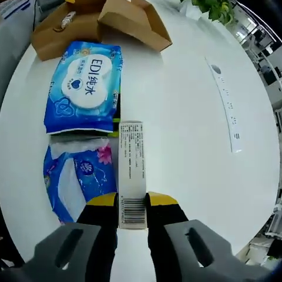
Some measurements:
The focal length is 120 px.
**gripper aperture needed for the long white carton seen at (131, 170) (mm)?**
About 27 mm across.

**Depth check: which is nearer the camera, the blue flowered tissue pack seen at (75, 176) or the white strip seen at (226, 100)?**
The blue flowered tissue pack is closer.

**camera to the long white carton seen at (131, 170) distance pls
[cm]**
About 12.0 cm.

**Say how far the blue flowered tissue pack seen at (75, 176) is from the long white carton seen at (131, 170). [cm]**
It comes to 6.4 cm.

